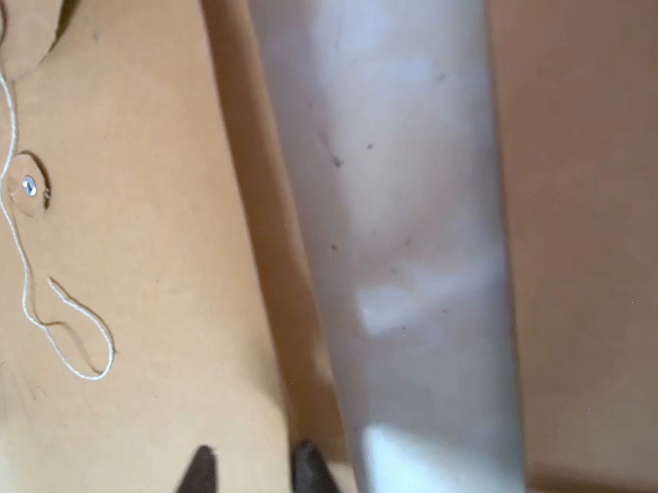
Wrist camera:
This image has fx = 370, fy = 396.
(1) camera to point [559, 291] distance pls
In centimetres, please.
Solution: Approx. 8.4 centimetres
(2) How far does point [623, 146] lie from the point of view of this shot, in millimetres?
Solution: Approx. 75 millimetres
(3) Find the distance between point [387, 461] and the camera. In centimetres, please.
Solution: Approx. 10.6 centimetres
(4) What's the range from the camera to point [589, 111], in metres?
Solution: Approx. 0.075 metres
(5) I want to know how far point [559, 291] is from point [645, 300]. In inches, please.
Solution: Approx. 0.5 inches
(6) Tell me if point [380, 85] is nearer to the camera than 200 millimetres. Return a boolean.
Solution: True
